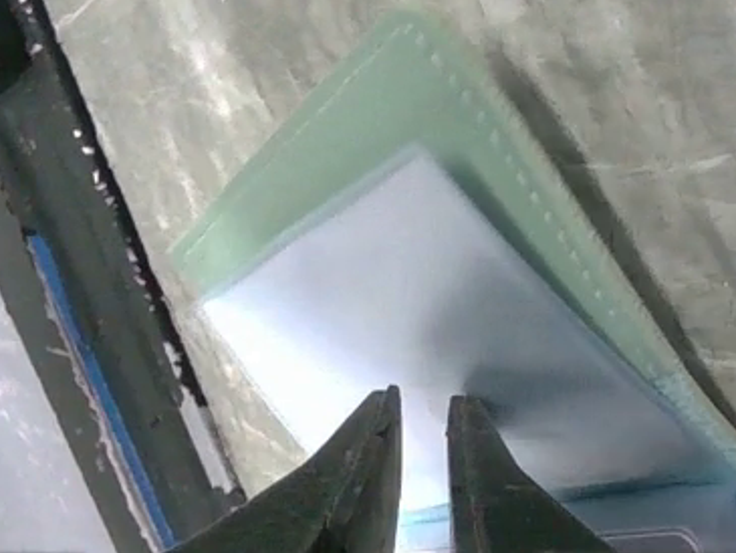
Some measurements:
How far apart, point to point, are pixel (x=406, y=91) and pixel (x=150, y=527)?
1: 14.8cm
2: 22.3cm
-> 2
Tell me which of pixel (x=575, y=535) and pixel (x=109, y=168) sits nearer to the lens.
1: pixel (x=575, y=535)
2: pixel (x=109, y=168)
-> 1
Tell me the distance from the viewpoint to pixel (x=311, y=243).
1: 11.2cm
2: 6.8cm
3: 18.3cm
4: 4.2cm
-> 3
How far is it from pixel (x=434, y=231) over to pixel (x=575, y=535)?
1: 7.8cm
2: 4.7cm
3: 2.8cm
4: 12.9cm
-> 1
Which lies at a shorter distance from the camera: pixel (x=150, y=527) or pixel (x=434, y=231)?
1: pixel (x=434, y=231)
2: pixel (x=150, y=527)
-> 1
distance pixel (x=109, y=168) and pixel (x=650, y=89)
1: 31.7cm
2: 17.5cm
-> 2
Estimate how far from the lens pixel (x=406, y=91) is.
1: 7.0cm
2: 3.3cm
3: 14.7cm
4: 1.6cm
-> 3
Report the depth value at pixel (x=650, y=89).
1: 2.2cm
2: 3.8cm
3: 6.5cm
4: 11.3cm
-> 4
